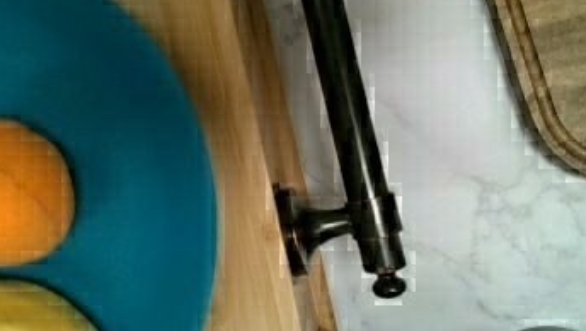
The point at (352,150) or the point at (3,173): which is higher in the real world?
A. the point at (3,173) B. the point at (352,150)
A
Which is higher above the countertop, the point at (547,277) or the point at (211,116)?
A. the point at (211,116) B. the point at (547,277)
A
